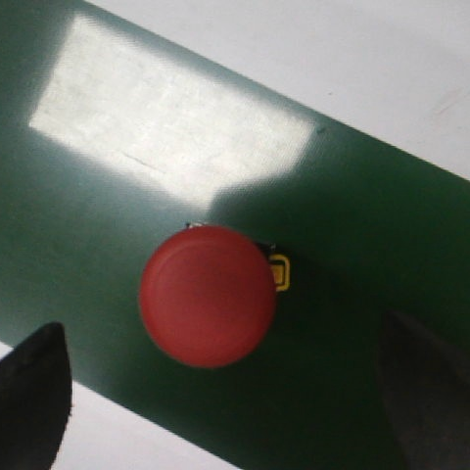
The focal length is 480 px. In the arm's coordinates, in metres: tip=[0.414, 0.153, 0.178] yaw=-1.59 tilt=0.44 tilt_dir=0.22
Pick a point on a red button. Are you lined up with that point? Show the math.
Red button: at (207, 296)
Where the gripper would land: (229, 349)
Error right in the picture ≈ -0.005 m
Error up in the picture ≈ 0.014 m
Picture right, in the arm's axes = (cos(yaw), sin(yaw)) = (cos(-1.59), sin(-1.59)) = (-0.019, -1.000)
Picture up, in the arm's axes = (-sin(yaw), cos(yaw)) = (1.000, -0.019)
Move = error right × picture right + error up × picture up = -0.005 × (-0.019, -1.000) + 0.014 × (1.000, -0.019) = (0.014, 0.005) m
Target = tip + move = (0.414, 0.153) + (0.014, 0.005) = (0.428, 0.158) m
Distance to move = √(0.014² + 0.005²) = 0.015 m
Lined up (within 0.02 m)? 0.015 < 0.02, so yes
